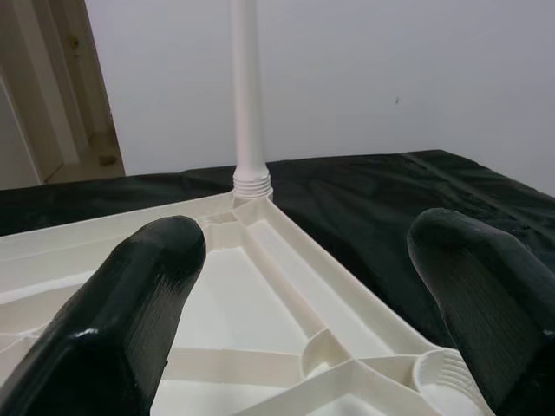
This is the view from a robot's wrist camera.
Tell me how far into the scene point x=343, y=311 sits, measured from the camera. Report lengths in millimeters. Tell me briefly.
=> 255 mm or so.
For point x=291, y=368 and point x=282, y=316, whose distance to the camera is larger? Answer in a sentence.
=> Point x=282, y=316 is the more distant one.
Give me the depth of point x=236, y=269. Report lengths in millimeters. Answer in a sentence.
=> It's about 324 mm away.
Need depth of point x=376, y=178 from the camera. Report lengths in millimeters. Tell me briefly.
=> 537 mm, roughly.
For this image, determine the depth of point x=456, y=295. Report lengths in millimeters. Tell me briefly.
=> 81 mm.
